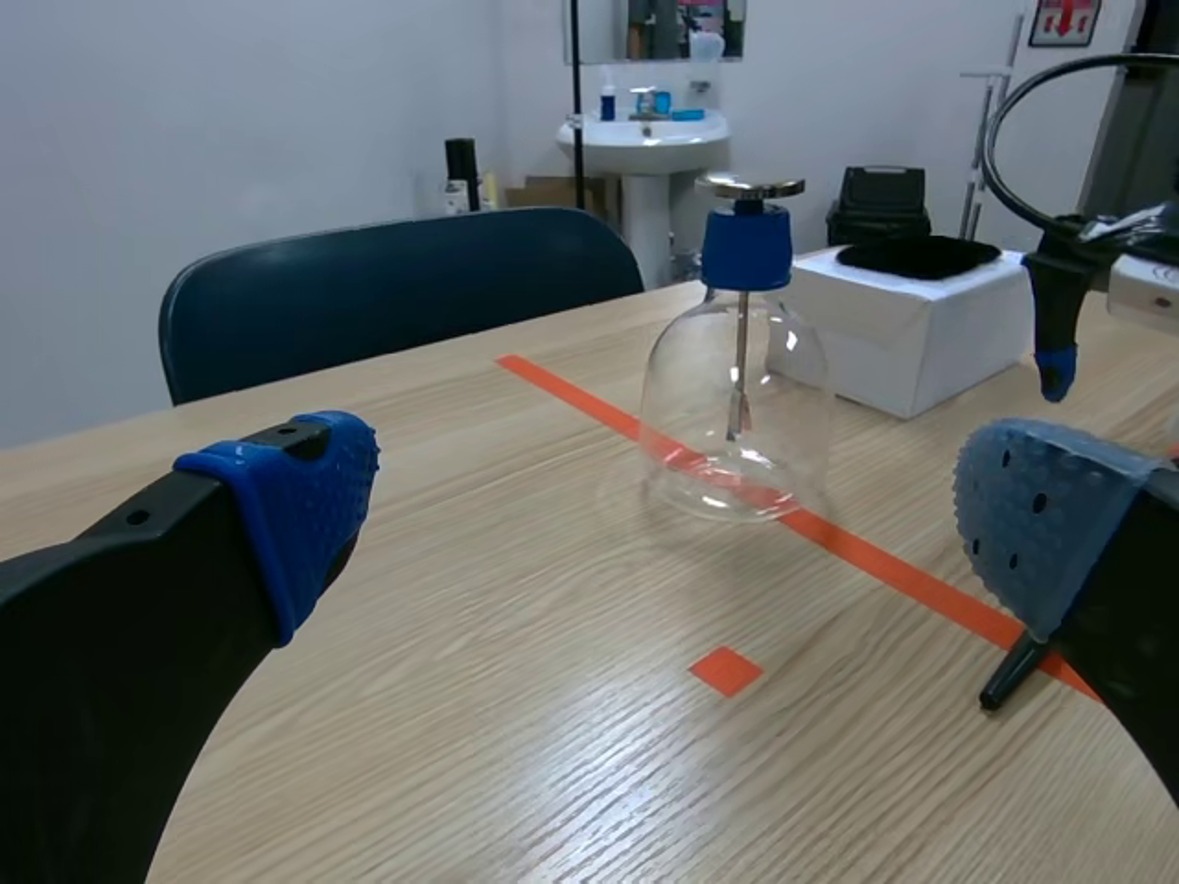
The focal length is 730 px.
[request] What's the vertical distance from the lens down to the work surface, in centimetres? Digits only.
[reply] 19.4
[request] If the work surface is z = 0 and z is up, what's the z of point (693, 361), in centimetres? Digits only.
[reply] 7.7
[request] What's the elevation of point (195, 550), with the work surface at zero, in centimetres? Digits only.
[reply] 15.0
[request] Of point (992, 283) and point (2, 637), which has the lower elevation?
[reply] point (992, 283)
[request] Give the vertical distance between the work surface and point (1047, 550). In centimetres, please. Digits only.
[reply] 14.2
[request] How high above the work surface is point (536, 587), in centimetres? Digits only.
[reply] 0.0
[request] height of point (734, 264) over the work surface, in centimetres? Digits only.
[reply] 12.1
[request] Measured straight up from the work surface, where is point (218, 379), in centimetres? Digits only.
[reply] 0.0
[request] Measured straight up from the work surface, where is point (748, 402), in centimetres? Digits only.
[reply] 6.2
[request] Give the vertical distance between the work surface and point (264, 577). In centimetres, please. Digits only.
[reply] 13.9
